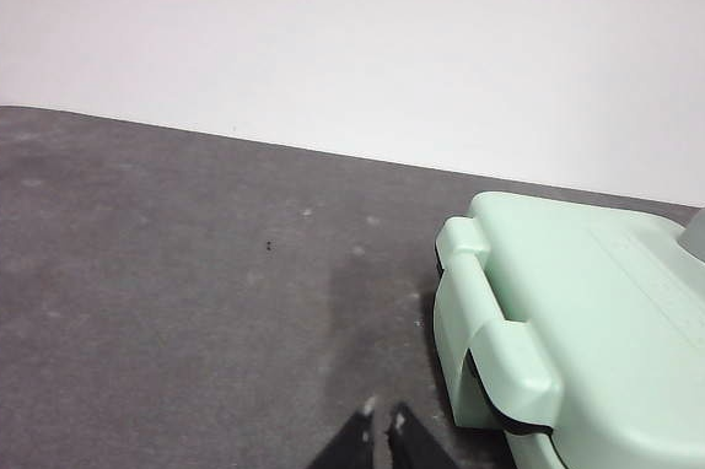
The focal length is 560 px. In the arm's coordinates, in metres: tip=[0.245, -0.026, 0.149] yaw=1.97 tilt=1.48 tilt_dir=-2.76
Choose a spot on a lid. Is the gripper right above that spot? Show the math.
Lid: at (627, 346)
Where the gripper would land: below the image
Gap right in the image ≈ 0.114 m
Gap up in the image ≈ 0.114 m
Image right, in the arm's axes = (cos(yaw), sin(yaw)) = (cos(1.97), sin(1.97)) = (-0.389, 0.921)
Image up, in the arm's axes = (-sin(yaw), cos(yaw)) = (-0.921, -0.389)
Move = gap right * image right + gap up * image up = 0.114 * (-0.389, 0.921) + 0.114 * (-0.921, -0.389) = (-0.149, 0.061) m
Target = tip + move = (0.245, -0.026) + (-0.149, 0.061) = (0.096, 0.035) m
Distance to move = sqrt((-0.149)^2 + 0.061^2) = 0.161 m
Lined up (within 0.02 m)? 0.161 >= 0.02, so no
